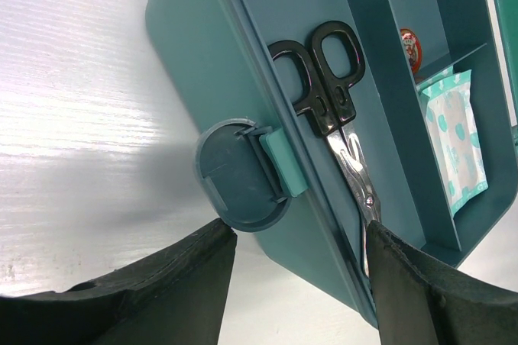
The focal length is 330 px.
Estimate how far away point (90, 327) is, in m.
0.05
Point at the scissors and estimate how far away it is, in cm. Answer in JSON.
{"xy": [325, 104], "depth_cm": 15.8}
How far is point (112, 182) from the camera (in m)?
0.20
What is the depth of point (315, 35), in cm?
15.3
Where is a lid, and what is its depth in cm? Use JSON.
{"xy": [236, 171], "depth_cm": 13.4}
